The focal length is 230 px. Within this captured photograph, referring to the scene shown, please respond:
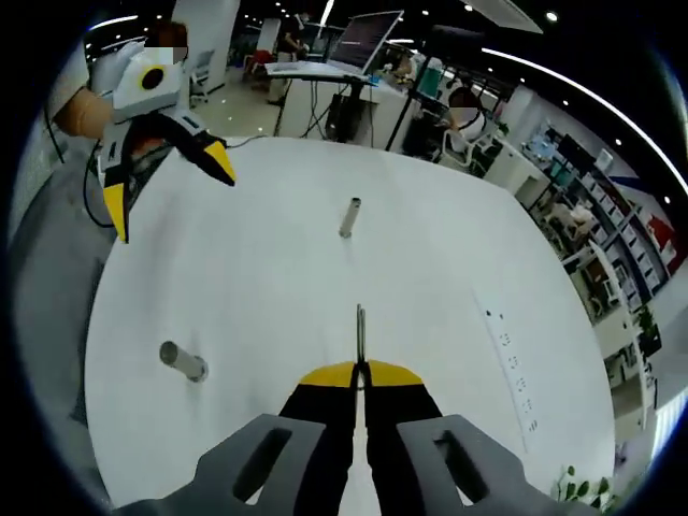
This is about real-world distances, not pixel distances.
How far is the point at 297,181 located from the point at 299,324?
0.854 ft

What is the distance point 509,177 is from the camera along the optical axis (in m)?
2.467

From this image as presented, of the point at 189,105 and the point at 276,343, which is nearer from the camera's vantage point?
the point at 276,343

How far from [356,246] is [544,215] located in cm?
420.6

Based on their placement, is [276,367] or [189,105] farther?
[189,105]

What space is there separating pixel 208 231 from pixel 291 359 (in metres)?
0.203

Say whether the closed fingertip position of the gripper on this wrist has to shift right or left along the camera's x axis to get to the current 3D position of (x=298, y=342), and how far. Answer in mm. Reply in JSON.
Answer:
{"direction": "left", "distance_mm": 62}

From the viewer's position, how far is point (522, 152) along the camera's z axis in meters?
3.268

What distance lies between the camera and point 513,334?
1.006 ft

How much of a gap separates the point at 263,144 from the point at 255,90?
14.346ft

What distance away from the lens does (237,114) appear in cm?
224.2

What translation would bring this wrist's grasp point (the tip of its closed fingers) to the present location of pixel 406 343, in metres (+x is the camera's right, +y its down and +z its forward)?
(0.056, 0.033, 0.126)

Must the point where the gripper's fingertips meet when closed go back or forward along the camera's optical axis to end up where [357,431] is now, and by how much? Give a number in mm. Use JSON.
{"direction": "forward", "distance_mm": 50}

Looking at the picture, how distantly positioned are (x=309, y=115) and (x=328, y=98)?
0.226 m

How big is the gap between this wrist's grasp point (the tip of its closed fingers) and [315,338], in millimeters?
112

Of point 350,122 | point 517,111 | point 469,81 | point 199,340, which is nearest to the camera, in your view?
point 199,340

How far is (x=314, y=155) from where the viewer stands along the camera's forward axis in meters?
0.453

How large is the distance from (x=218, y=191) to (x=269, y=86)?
4.650 m

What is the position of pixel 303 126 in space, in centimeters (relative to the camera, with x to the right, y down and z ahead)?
(-45.2, -118.4, 169.8)

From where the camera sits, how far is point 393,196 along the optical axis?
0.435 m

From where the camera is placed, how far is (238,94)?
9.433 feet

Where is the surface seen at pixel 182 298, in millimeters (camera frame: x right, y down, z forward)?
(-194, 40, 199)

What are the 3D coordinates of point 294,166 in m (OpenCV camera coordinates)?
(-0.120, -0.188, 0.407)

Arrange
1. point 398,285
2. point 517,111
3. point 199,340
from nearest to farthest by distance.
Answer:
point 199,340 → point 398,285 → point 517,111

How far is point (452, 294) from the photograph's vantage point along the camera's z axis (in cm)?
32.1

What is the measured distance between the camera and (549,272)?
497 mm
